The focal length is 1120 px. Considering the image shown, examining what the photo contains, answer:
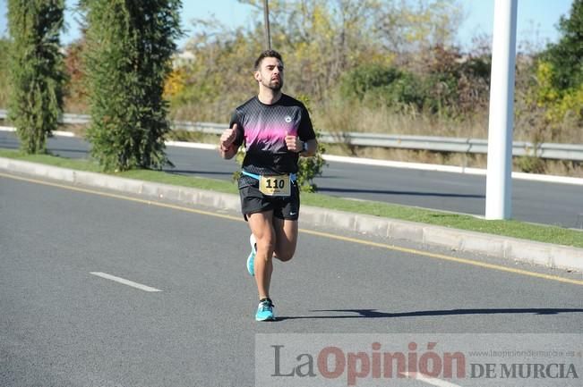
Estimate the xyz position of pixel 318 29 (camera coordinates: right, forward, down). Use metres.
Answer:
(1.12, 46.62, -6.82)

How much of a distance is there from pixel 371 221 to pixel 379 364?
660 centimetres

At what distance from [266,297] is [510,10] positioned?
617 centimetres

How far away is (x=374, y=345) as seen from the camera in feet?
24.0

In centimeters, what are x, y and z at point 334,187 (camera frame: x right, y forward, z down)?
(78, 2041, -11)

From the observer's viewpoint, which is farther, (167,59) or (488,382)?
(167,59)

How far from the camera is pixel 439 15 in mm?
53750

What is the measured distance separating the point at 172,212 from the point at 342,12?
107ft

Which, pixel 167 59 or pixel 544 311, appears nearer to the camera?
pixel 544 311

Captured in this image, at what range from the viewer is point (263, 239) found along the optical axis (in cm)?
819

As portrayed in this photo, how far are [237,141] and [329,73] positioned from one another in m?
36.0

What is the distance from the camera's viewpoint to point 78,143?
120 ft

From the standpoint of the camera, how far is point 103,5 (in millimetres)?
21062

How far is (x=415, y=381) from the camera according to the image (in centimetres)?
639

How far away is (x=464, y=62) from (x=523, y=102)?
6322mm

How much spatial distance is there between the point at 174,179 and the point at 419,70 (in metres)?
21.6

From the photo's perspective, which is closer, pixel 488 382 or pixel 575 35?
pixel 488 382

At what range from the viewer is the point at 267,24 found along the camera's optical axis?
24.0 metres

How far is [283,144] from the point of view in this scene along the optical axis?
8.09 metres

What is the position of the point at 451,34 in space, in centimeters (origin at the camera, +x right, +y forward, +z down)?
(754, 5275, -750)

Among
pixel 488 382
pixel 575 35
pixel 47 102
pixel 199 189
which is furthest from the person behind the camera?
pixel 575 35

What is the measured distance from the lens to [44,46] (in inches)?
1024

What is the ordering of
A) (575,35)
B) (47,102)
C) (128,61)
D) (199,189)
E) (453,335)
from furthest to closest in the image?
(575,35) > (47,102) > (128,61) > (199,189) > (453,335)
